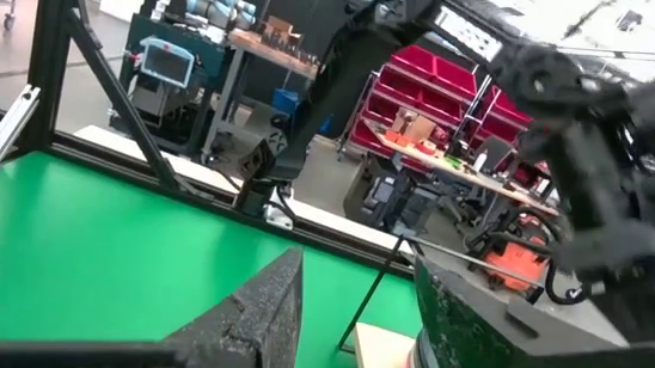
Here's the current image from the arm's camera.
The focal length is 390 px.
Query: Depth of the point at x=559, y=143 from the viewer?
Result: 13.4 in
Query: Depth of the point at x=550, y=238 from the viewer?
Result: 118.1 in
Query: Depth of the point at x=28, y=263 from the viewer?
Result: 15.6 in
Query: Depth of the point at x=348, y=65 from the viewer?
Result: 20.9 in
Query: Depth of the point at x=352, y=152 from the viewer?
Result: 154.2 in
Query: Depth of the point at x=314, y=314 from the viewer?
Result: 20.6 in
